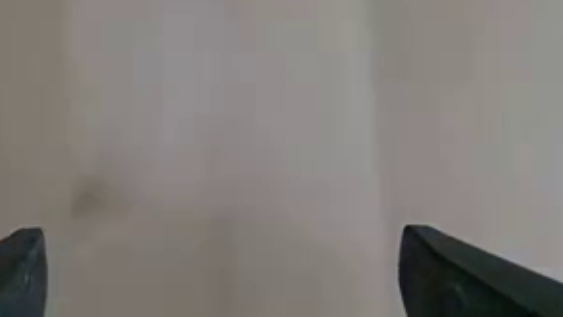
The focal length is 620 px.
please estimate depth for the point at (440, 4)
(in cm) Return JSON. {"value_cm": 19.8}
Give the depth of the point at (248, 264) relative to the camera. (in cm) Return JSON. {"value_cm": 18.3}
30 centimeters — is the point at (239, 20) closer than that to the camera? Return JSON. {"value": true}
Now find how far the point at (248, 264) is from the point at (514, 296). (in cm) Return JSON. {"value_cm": 10.8}
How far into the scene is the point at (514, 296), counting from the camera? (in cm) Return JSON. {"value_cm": 8.3}
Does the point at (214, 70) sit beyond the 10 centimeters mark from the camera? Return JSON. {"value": true}
